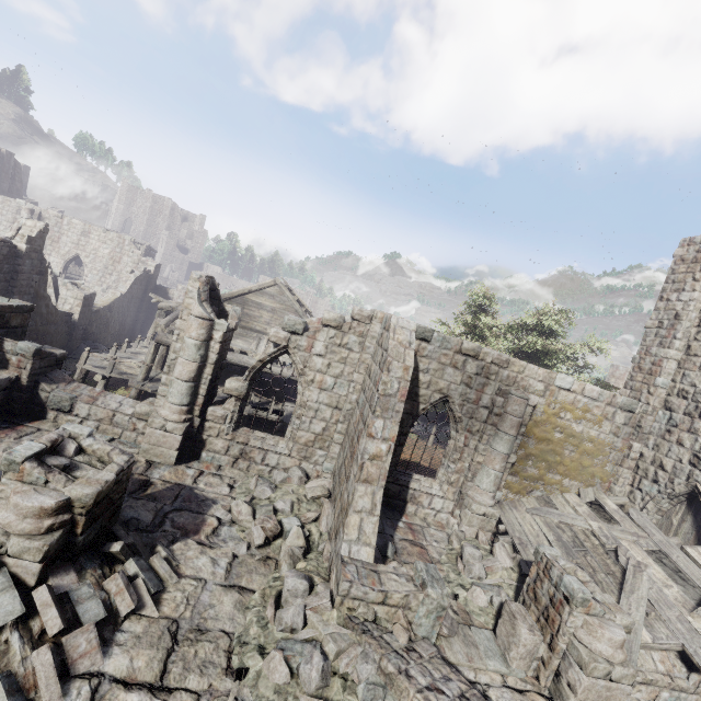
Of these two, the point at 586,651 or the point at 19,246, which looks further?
the point at 19,246

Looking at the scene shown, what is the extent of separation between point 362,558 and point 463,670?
8.79 feet

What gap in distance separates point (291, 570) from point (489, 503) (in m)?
7.10

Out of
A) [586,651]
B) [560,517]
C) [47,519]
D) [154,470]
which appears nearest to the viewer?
[47,519]

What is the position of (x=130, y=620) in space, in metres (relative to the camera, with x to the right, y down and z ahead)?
(-3.48, 4.28, 5.55)

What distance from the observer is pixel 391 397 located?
327 inches

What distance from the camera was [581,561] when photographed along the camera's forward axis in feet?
31.5

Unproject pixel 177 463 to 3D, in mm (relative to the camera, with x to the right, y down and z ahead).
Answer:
(-5026, 3303, 10211)

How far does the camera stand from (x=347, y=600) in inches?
252

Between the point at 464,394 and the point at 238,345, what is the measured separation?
10.7 metres

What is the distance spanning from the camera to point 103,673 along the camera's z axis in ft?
15.6

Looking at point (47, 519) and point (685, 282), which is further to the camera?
point (685, 282)

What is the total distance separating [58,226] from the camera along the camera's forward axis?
99.0 feet

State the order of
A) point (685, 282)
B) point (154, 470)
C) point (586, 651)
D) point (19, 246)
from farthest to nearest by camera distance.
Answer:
point (19, 246), point (685, 282), point (154, 470), point (586, 651)

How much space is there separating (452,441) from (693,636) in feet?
21.7

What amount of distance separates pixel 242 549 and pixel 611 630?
733 centimetres

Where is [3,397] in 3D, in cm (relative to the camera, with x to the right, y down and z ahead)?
(-940, 126, 951)

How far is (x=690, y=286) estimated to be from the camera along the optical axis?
11.7m

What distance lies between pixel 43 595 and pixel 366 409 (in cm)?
650

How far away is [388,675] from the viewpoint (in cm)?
542

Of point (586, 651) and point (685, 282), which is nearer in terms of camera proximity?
point (586, 651)

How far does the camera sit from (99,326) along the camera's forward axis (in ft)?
85.6

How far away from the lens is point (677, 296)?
1204cm
